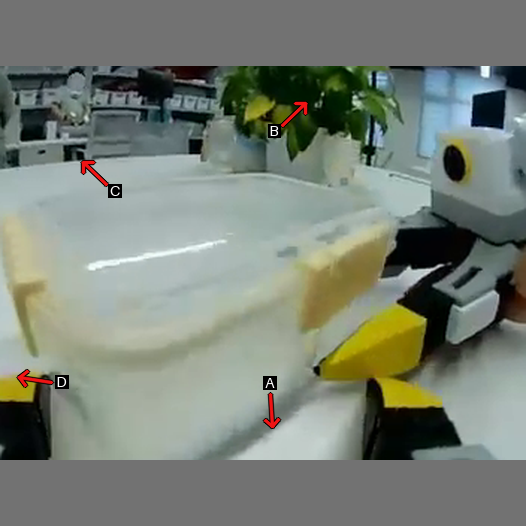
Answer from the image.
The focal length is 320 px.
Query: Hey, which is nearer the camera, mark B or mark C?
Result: Mark B.
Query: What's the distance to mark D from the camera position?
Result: 81mm.
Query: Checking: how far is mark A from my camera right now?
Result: 115mm.
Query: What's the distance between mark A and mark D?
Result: 97mm.
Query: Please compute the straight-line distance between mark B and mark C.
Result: 630mm.
